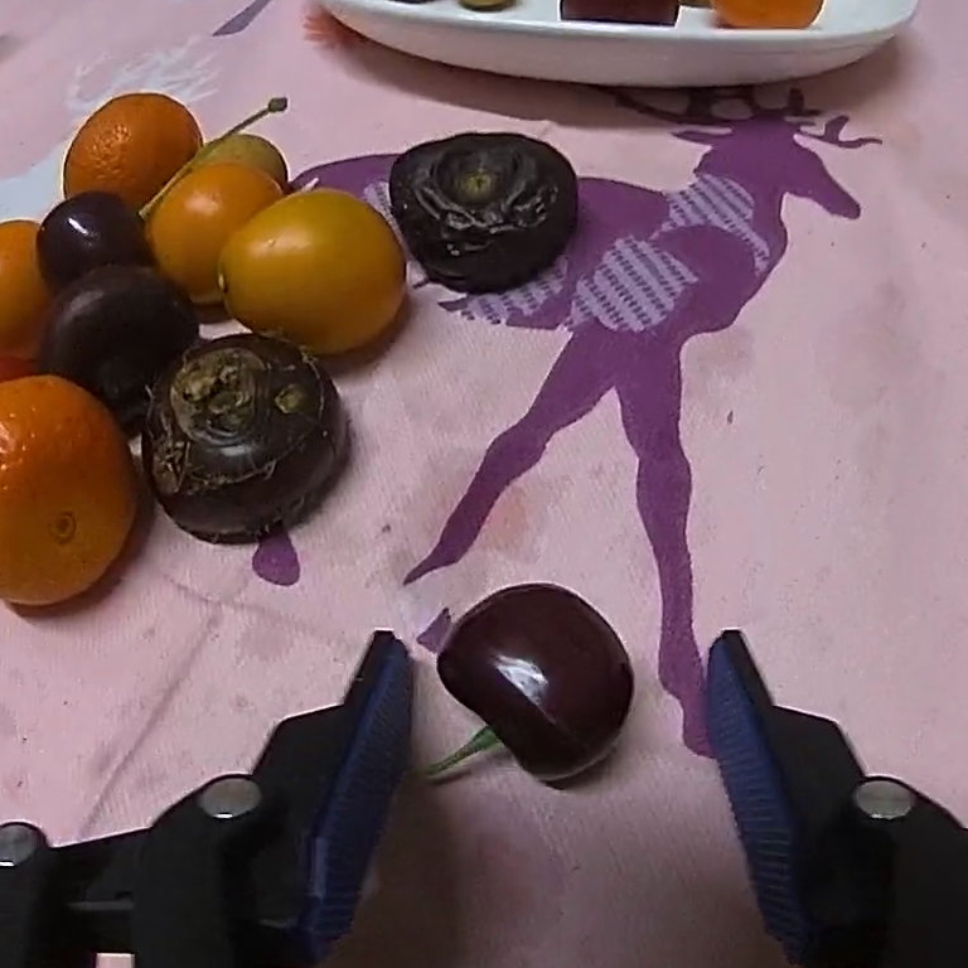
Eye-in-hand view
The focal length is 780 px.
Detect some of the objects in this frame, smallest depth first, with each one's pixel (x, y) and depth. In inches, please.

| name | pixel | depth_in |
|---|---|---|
| dark brown water chestnut | [548, 679] | 4.2 |
| dark brown water chestnut | [245, 435] | 5.3 |
| dark brown water chestnut | [111, 332] | 5.4 |
| dark purple grape | [86, 232] | 5.8 |
| dark brown water chestnut | [478, 212] | 6.8 |
| green fruit | [252, 150] | 7.4 |

